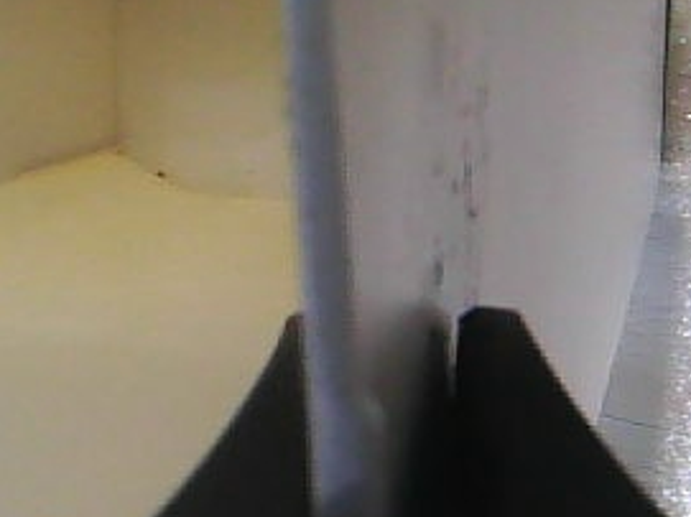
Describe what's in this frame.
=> A close-up of a pale upright panel with dark scuff marks between two black gripper fingers, with an empty cream-colored interior corner to the left and a grey surface to the right.
Does the spot at x=365, y=143 sit beyond the 20 cm mark from the camera?
=> No.
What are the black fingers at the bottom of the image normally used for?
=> They're used for gripping and holding objects.
Looking at this photo, is the point located at x=429, y=3 farther from the camera than the spot at x=511, y=294?
=> No.
How far does the spot at x=34, y=411 lie from the point of view of this shot?
=> Maybe 34.4 cm.
